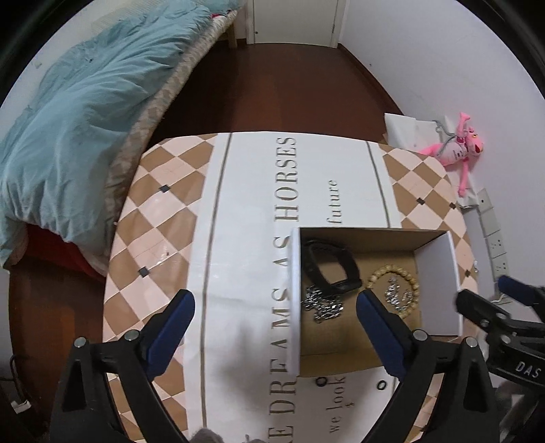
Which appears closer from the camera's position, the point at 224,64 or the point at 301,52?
the point at 224,64

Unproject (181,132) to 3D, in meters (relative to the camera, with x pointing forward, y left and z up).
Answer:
(0.912, 0.478, 0.507)

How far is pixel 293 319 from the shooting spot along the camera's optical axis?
14.3 centimetres

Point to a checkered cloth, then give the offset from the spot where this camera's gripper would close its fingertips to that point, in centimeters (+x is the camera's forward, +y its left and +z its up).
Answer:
(163, 218), offset (11.6, 14.4, 5.2)

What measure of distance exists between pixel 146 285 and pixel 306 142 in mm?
300

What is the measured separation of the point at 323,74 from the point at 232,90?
2.301 ft

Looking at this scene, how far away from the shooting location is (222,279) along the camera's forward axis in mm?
221

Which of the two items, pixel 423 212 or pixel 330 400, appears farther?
pixel 423 212

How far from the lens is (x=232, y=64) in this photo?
48.73 inches

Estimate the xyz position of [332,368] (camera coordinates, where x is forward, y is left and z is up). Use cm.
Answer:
(13.6, -4.7, -11.0)

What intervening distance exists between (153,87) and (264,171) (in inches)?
14.83

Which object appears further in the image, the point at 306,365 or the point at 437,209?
the point at 437,209

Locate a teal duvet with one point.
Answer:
[75,102]

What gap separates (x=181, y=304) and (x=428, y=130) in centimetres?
105.5

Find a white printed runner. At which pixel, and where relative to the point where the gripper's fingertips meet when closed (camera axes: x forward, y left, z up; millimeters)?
[245, 211], offset (122, 34, 59)

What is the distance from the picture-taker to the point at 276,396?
0.567 feet

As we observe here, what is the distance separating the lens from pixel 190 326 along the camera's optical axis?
199 mm

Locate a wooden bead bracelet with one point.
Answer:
(412, 283)

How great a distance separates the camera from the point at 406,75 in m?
0.77

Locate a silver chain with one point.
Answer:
(322, 305)

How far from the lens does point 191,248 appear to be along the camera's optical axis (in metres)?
0.23

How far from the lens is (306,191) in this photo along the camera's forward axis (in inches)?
10.46

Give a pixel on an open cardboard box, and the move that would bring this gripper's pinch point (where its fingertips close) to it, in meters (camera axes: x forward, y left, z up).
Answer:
[439, 269], offset (0.050, -0.190, -0.008)
